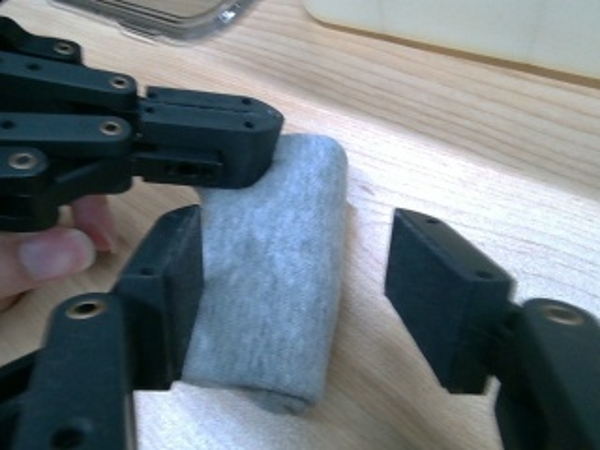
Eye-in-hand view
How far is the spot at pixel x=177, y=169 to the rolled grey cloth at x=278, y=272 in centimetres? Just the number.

4.1

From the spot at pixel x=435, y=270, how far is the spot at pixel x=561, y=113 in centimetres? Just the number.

10.3

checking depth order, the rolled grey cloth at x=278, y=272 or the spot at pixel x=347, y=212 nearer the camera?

rolled grey cloth at x=278, y=272

